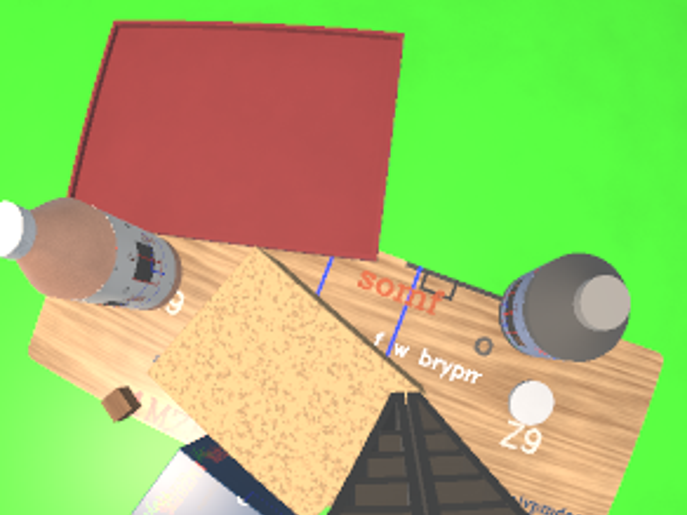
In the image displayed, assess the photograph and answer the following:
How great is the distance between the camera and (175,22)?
0.495 m

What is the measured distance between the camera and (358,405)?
14.15 inches

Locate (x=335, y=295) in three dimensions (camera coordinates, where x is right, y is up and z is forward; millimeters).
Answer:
(-7, -30, 459)

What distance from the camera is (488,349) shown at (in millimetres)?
442

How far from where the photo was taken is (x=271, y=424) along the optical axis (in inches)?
14.27

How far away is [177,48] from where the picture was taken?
49.9cm

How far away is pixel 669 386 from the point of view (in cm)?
42.3

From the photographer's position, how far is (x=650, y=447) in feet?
1.371

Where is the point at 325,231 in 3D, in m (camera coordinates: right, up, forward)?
(-0.014, 0.021, 0.463)

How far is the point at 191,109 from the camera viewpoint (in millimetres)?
489
